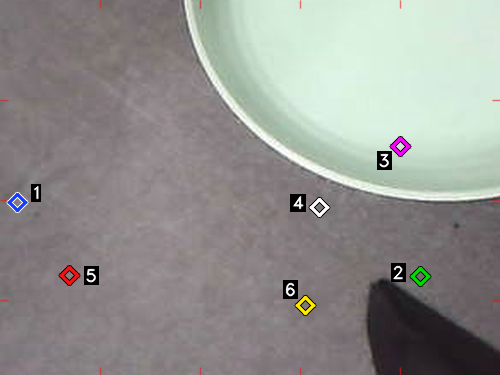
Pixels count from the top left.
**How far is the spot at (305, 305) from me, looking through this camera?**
Around 311 millimeters.

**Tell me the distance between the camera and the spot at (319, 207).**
Around 319 millimeters.

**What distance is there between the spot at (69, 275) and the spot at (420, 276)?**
Around 142 millimeters.

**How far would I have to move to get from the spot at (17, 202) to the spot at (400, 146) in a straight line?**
Around 165 millimeters.

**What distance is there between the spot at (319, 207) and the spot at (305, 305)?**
Around 39 millimeters.

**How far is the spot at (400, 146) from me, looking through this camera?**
Around 317 millimeters.

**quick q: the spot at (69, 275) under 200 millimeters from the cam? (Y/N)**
N.

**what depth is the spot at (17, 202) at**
Around 336 millimeters.

